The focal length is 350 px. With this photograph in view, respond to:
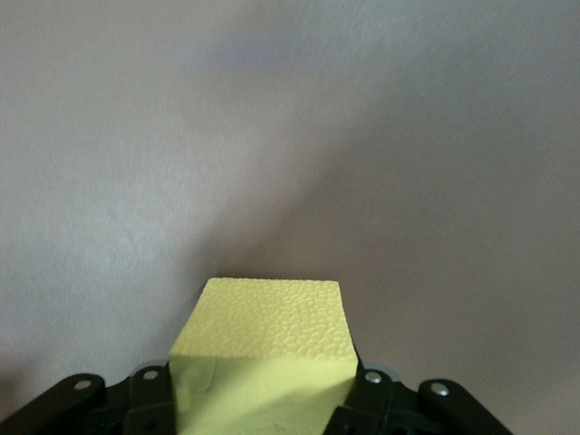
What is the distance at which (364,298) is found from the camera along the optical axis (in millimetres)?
178

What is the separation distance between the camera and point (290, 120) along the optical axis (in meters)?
0.155

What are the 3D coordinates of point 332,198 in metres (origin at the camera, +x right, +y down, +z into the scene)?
(0.018, -0.011, 0.164)

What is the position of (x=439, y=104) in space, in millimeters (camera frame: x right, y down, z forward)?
(66, -53, 157)

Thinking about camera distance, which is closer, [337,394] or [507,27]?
[337,394]

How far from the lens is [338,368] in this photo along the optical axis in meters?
0.110

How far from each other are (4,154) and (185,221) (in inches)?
3.19

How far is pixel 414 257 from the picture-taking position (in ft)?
0.573

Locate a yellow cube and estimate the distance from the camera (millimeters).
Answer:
(267, 336), 120 millimeters

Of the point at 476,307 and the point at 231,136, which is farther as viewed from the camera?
the point at 476,307

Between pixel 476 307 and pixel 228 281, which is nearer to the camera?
pixel 228 281

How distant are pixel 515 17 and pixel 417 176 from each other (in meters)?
0.078

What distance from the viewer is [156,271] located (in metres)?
0.167

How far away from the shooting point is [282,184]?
0.161m

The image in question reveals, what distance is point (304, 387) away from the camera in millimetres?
111

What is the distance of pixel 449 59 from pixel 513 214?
81 millimetres

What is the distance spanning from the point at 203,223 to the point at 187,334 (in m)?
0.058

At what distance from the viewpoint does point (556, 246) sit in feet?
0.586
